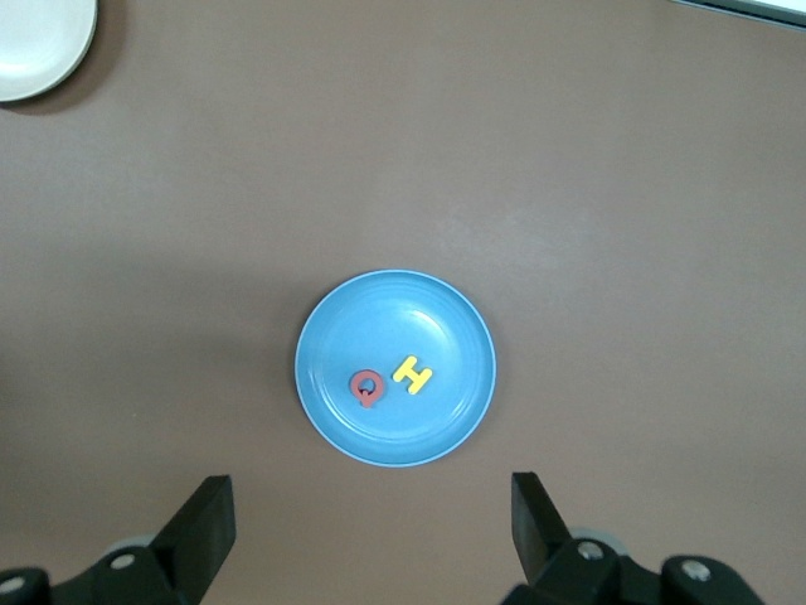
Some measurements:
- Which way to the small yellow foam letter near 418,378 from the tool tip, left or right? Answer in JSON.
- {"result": "right"}
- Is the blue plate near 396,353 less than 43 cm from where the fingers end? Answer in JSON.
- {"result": true}
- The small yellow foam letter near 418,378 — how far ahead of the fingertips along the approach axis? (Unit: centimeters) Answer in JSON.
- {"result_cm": 32.3}
